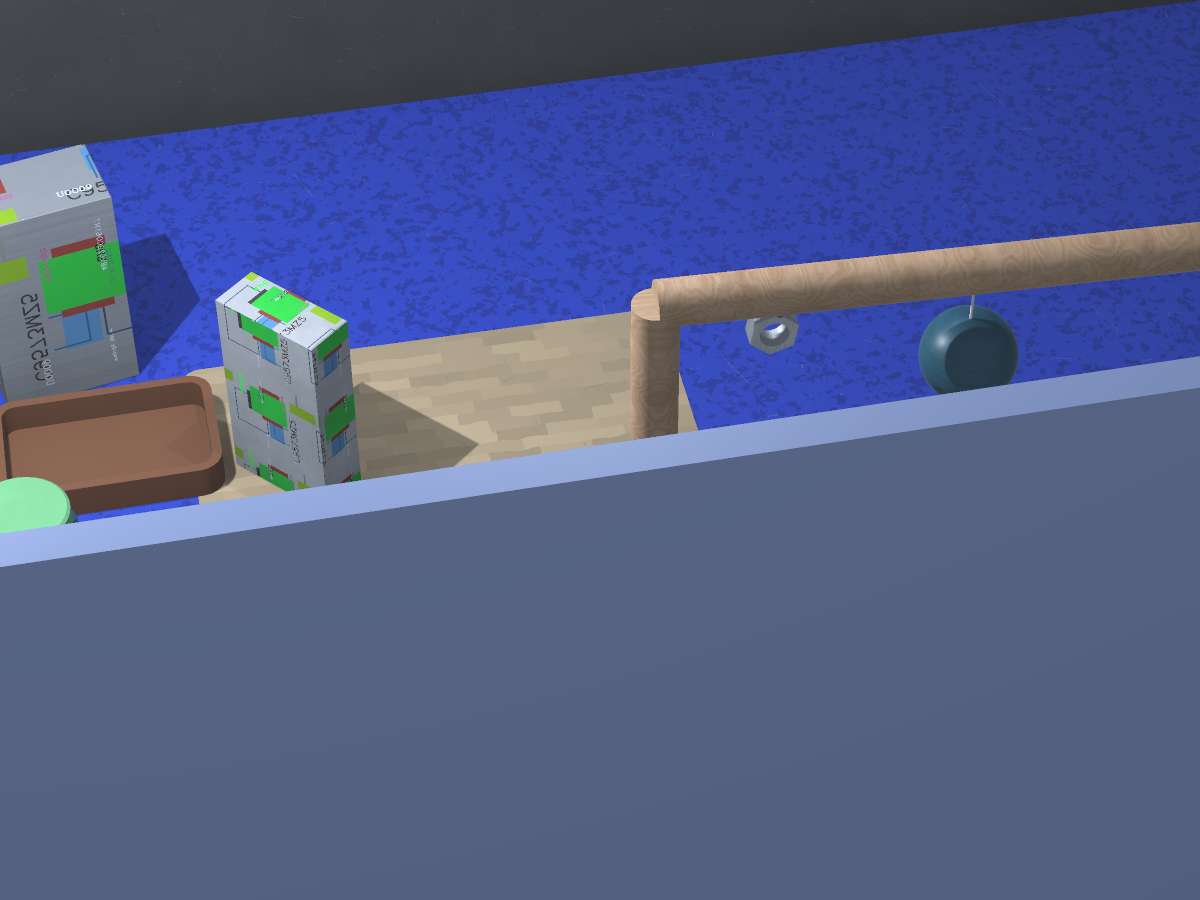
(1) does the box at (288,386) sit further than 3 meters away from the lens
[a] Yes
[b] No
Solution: [b]
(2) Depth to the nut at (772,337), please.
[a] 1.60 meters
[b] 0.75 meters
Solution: [a]
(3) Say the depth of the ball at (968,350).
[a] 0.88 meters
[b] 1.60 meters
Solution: [b]
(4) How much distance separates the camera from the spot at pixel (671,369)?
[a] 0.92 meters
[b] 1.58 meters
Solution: [b]
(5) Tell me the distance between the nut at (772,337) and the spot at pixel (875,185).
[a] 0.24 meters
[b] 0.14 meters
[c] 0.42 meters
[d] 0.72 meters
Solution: [d]
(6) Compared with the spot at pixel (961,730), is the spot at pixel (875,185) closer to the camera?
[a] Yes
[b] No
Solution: [b]
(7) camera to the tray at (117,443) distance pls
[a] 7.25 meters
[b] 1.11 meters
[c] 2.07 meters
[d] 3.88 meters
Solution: [c]
